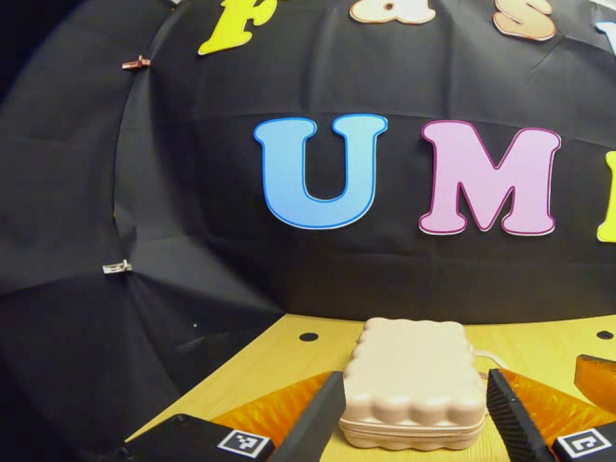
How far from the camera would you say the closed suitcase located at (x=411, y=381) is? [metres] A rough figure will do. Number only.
0.36
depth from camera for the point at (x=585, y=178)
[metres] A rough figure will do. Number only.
0.51
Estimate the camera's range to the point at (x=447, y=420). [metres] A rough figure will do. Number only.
0.30
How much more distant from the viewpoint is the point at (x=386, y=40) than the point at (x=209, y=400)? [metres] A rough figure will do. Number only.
0.12
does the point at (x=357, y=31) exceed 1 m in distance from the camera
no
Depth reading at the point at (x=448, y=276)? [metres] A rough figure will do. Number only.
0.70
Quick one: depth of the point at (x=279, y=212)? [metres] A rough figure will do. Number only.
0.80
